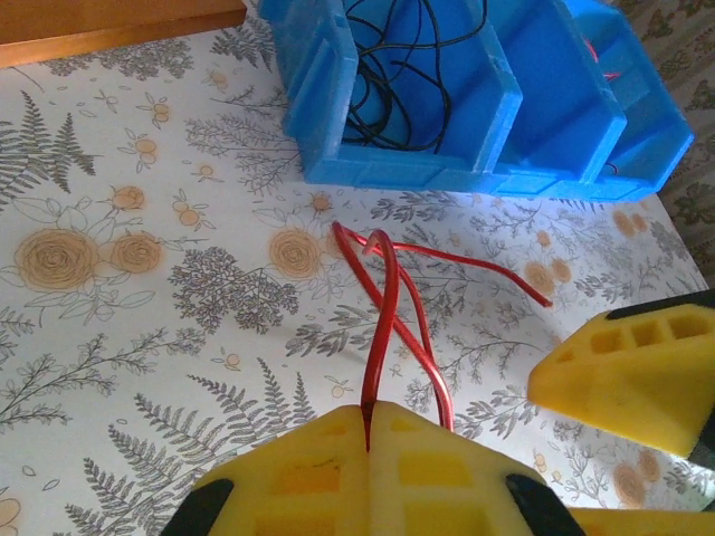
Point [503, 472] or point [202, 319]: which one is farther away from the camera? Reply in plain English.
=> Of point [503, 472] and point [202, 319], the one sitting further away is point [202, 319].
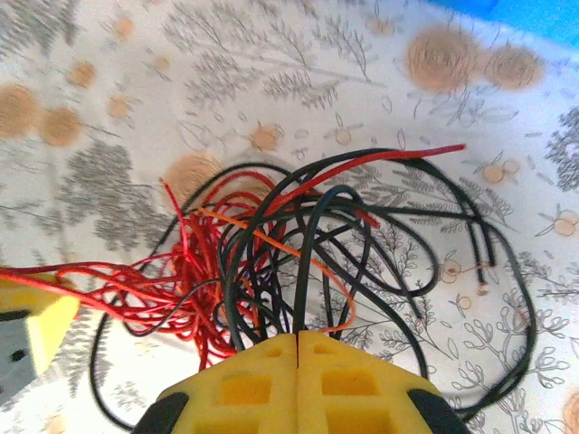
Point [379, 192] or point [36, 34]: which one is farther away from the camera? Reply in plain English.
=> Of point [379, 192] and point [36, 34], the one sitting further away is point [36, 34].
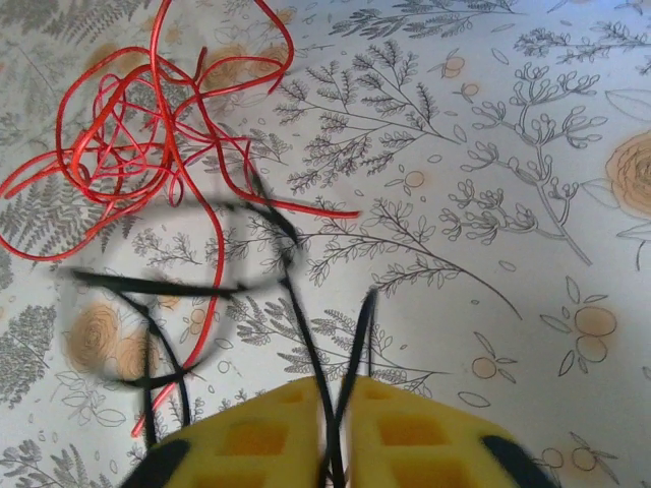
Point [613, 26] or point [34, 281]: which one is farther away from the camera? Reply in plain English.
=> Of point [613, 26] and point [34, 281], the one sitting further away is point [34, 281].
